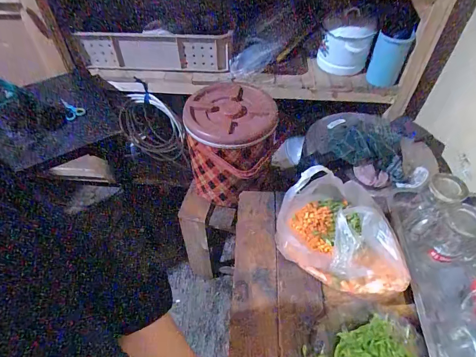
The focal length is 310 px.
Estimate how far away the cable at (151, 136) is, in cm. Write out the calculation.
Edge pixels: (152, 95), (153, 157)
Real size ≈ 25.5 cm
Size in pixels = √((153 - 152)² + (157 - 95)²) = 62 px
Distance = focal length × real size / size in pixels = 310 × 25.5 / 62 = 127.5 cm
